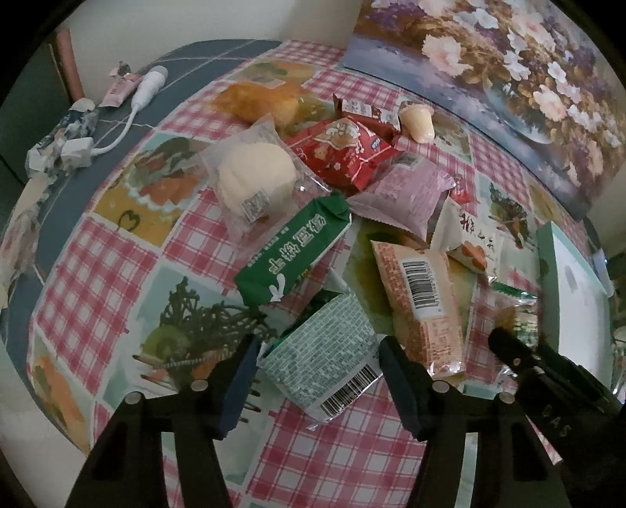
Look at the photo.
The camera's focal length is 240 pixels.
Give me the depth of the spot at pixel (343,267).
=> 0.170 meters
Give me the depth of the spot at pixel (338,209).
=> 0.127 meters
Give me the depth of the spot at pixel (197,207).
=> 0.171 meters
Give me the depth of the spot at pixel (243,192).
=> 0.142 meters
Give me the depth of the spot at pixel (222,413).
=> 0.062 meters
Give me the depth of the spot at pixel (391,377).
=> 0.090 meters
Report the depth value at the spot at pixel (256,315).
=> 0.151 meters
